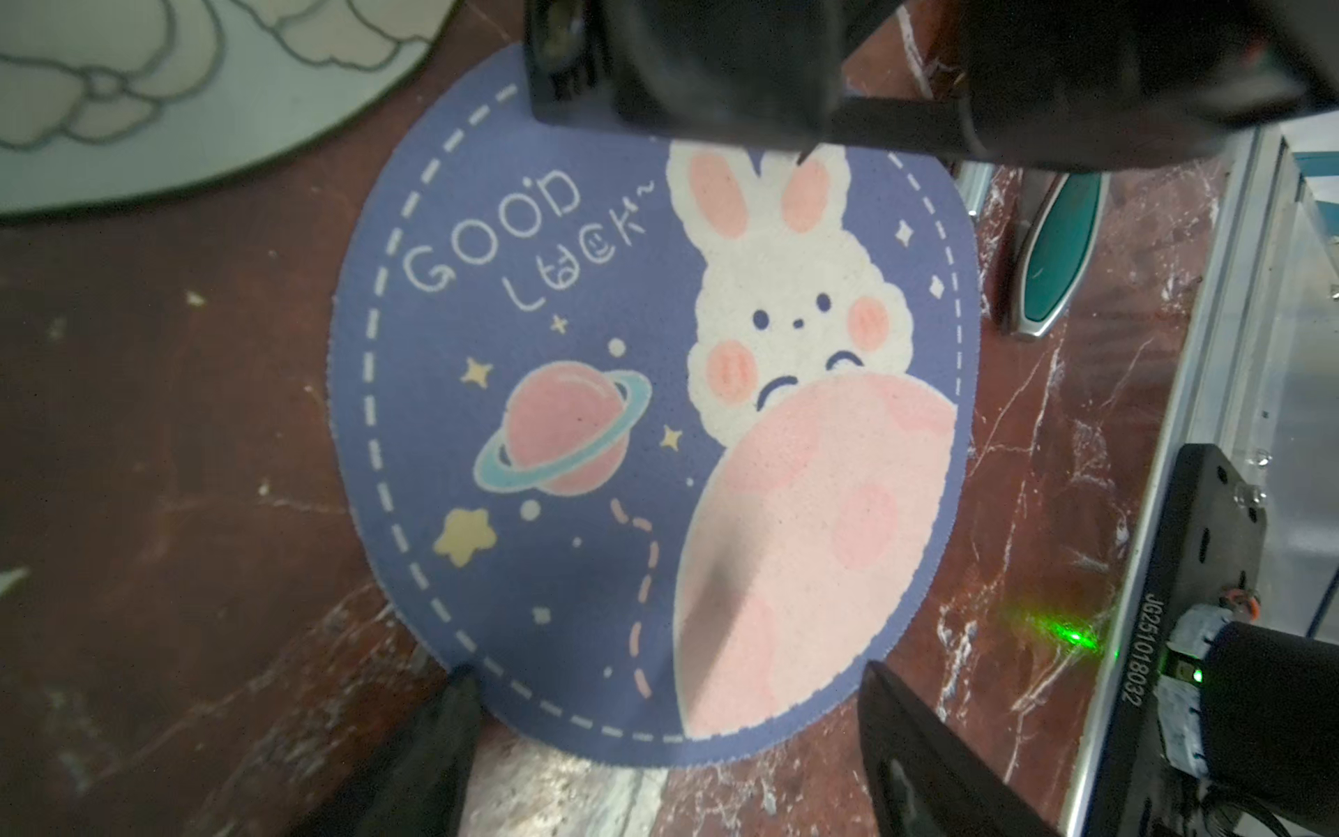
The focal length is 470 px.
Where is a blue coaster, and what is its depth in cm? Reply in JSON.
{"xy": [653, 341], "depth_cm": 11.5}
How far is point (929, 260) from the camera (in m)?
0.15
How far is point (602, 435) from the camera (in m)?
0.11
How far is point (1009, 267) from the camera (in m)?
0.18
